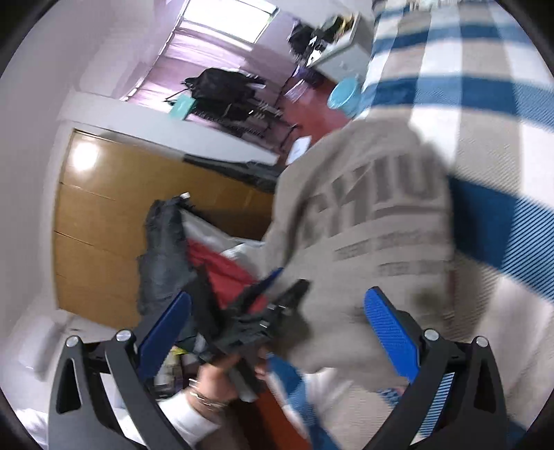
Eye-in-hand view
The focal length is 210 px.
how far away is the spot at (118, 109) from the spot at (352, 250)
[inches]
91.0 inches.

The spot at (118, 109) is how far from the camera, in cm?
137.1 centimetres.

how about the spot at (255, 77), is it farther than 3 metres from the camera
No.

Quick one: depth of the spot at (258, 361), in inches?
10.0 inches.

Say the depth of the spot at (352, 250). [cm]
20.4 centimetres.

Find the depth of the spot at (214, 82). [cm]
166.1 centimetres.

